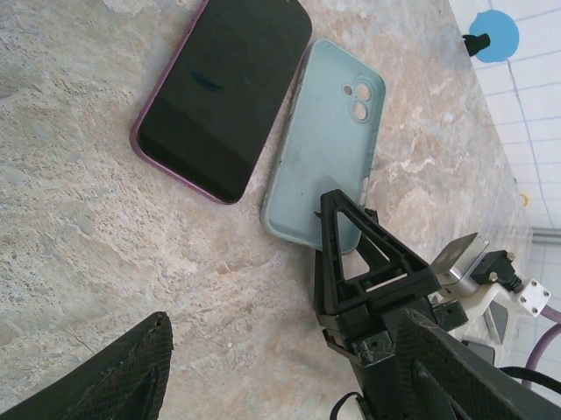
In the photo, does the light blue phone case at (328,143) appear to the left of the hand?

nope

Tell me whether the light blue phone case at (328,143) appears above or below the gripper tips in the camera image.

above

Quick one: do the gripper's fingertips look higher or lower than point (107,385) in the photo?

higher

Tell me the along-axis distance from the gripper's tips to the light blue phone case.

18.9 centimetres

